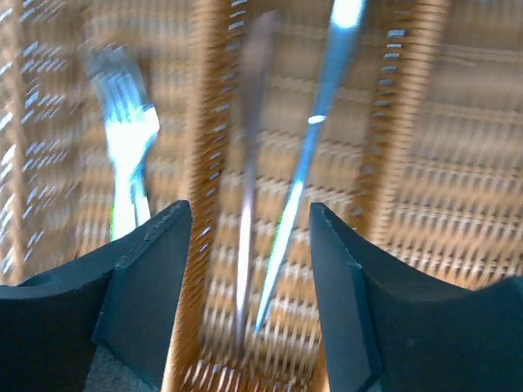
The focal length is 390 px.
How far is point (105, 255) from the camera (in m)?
0.093
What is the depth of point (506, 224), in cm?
20.7
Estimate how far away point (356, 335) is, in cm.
7.4
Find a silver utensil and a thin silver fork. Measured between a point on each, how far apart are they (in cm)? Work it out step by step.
Silver utensil: at (256, 63), depth ≈ 21.2 cm
Thin silver fork: at (131, 123), depth ≈ 22.7 cm
Difference in the image plane ≈ 7.9 cm
Depth difference = 22.7 - 21.2 = 1.5 cm
Distance = sqrt(difference in the image plane^2 + depth difference^2) = sqrt(7.9^2 + 1.5^2) = 8.0 cm
